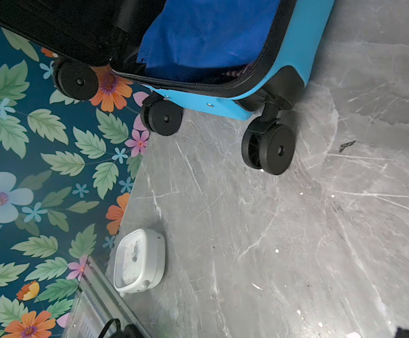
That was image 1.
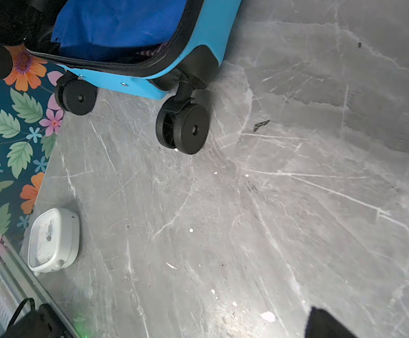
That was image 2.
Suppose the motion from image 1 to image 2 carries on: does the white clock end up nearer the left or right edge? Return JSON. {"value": "left"}
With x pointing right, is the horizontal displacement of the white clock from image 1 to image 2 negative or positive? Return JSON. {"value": "negative"}
